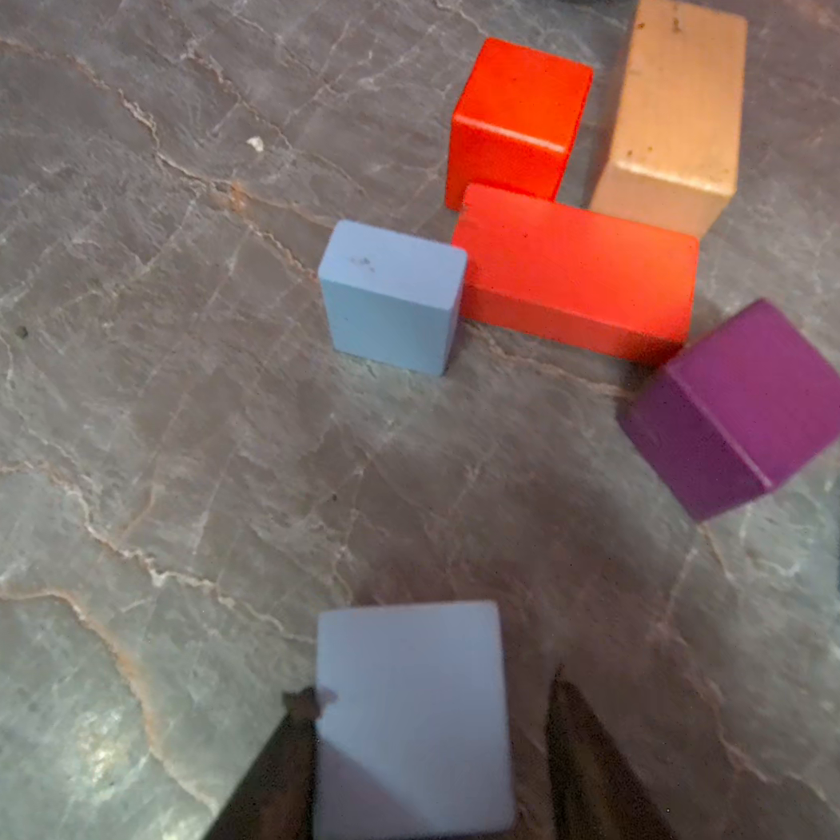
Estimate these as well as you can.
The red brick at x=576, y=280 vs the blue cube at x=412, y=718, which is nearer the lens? The blue cube is in front.
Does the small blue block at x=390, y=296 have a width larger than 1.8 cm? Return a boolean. true
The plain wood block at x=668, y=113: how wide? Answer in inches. Something like 1.2 in.
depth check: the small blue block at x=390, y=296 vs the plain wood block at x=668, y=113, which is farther I think the plain wood block.
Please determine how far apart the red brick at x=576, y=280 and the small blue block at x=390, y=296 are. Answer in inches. Somewhere around 1.9 in.
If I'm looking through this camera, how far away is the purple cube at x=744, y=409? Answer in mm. Depth: 102 mm.
